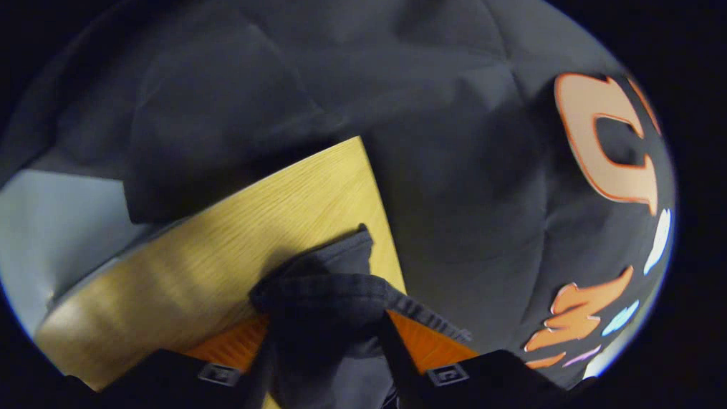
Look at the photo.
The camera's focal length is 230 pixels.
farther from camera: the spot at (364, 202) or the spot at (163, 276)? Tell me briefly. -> The spot at (364, 202).
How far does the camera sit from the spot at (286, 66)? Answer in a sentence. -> That's 340 mm.
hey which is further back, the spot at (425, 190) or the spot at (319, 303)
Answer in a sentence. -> The spot at (425, 190) is deeper.
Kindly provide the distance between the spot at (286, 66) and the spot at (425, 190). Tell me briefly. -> Just about 399 mm.
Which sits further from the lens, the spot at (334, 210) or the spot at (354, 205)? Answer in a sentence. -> The spot at (354, 205) sits farther back.
